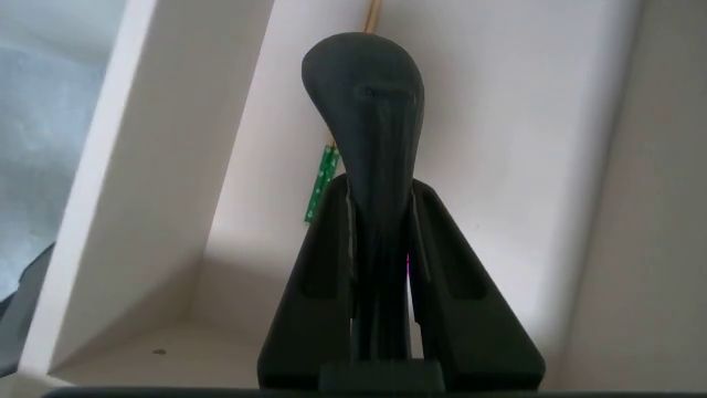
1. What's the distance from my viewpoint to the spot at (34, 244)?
0.788 m.
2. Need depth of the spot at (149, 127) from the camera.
0.227 m.
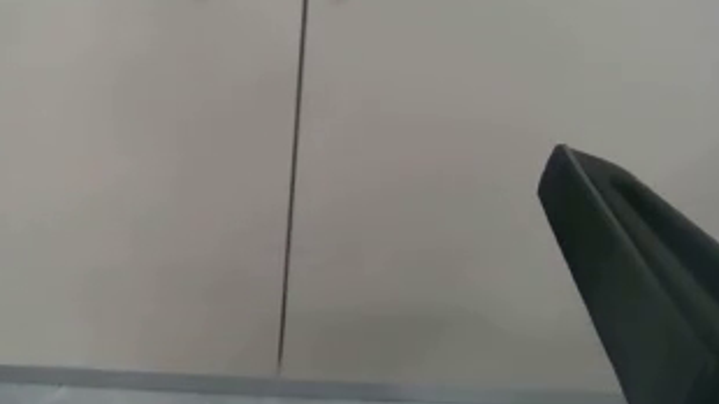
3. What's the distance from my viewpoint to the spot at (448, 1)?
0.461 m.
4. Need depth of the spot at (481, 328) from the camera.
0.678 m.
